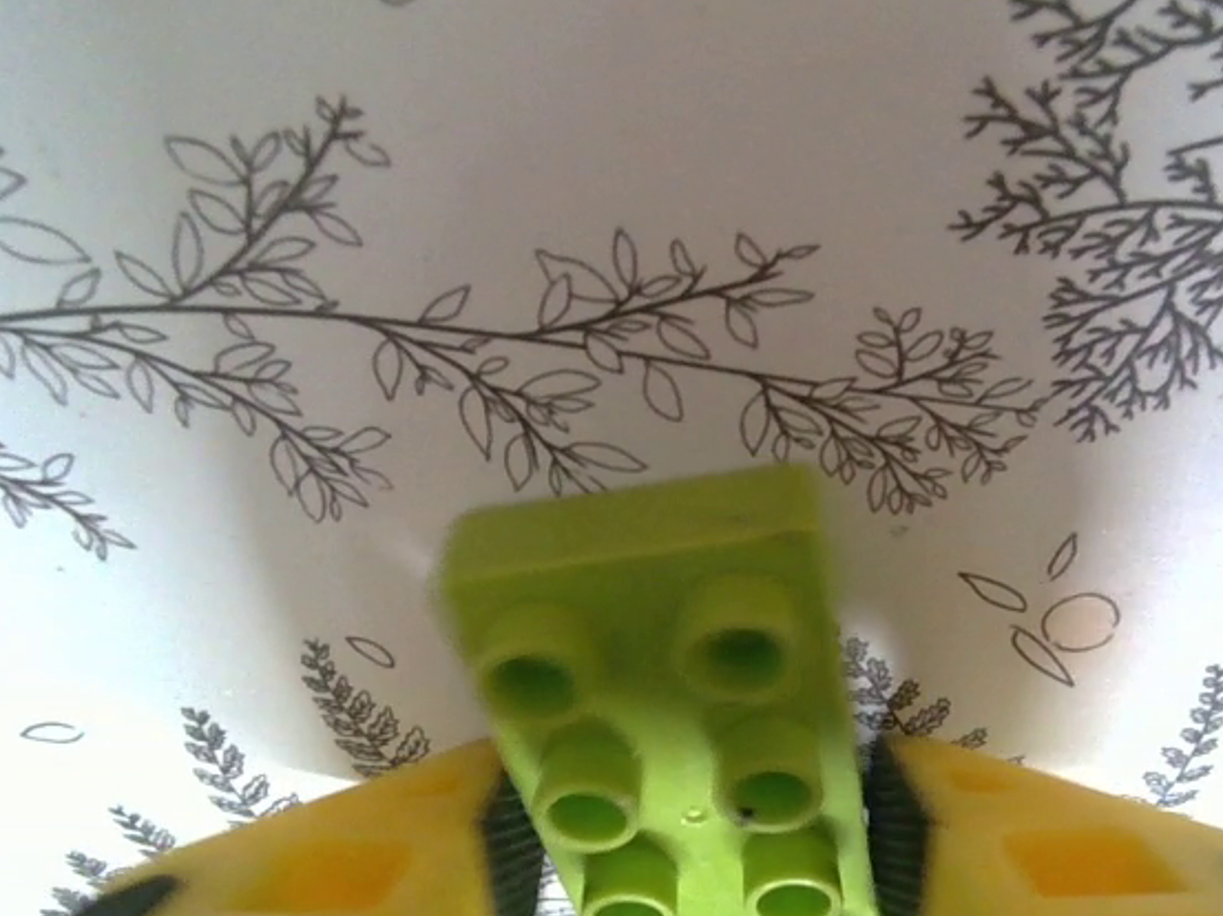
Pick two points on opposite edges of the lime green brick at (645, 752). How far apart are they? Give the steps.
Real span: about 3.1 cm
Opposite edges: (510, 773), (851, 721)
Apparent span = sqrt((851 - 510)^2 + (773 - 721)^2) = 345 px
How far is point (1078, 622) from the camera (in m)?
0.081
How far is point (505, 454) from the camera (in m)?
0.072
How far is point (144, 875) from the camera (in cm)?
6.4
